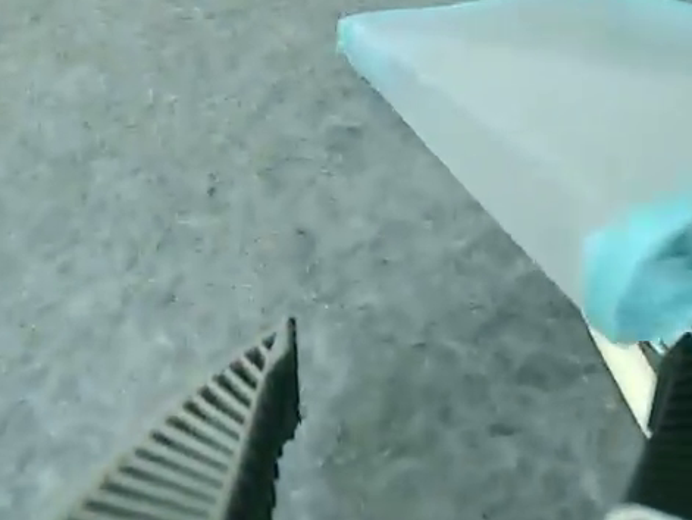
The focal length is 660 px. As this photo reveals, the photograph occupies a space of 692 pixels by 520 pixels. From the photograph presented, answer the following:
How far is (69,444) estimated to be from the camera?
24.7 centimetres

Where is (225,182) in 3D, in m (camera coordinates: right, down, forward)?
(-0.054, -0.035, 0.298)

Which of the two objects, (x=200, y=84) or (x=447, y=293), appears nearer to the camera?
(x=447, y=293)

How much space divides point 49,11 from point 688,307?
38.8 centimetres

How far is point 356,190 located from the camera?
284mm

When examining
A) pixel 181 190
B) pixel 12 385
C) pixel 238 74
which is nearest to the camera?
pixel 12 385

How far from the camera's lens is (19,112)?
0.347 m

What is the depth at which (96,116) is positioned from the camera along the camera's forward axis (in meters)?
0.336

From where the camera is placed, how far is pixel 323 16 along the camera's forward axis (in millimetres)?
345

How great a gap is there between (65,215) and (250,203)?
8.7cm

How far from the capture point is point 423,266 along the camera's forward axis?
259 millimetres

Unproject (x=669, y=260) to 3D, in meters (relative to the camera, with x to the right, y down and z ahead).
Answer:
(0.059, 0.000, 0.120)

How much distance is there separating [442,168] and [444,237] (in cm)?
3.5

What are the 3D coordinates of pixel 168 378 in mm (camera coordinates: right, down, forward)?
(-66, 44, 254)

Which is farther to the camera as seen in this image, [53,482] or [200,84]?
[200,84]

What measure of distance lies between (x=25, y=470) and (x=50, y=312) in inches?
2.51

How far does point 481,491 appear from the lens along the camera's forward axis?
21.5cm

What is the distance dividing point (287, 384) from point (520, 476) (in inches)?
5.04

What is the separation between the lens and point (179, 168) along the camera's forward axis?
0.308 meters

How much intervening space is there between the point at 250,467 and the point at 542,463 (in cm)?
14.9

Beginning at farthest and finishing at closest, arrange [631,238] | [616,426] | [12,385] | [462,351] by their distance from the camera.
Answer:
[12,385], [462,351], [616,426], [631,238]

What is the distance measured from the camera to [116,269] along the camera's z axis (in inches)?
11.20

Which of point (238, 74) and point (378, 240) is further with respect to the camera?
point (238, 74)
